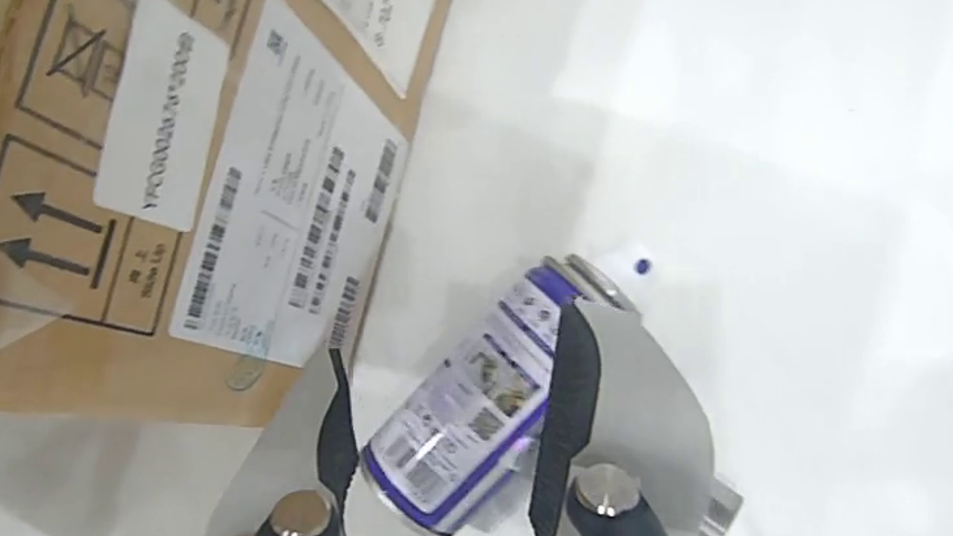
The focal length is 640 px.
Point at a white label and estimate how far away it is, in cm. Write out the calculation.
Position in the image: (161, 123)
Endpoints: (140, 216), (186, 14)
Span in the image = √((186 - 140)² + (216 - 14)²) = 207 px
True span ≈ 5.0 cm
Depth = focal length · true span / span in the image = 640 · 5.0 / 207 = 15.5 cm
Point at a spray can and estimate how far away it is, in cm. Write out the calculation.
Position in the image: (451, 447)
Endpoints: (394, 508), (608, 276)
Span in the image = √((608 - 394)² + (508 - 276)²) = 316 px
True span ≈ 9.7 cm
Depth = focal length · true span / span in the image = 640 · 9.7 / 316 = 19.6 cm
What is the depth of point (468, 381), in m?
0.19
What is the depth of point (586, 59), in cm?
24.6
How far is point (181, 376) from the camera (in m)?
0.18
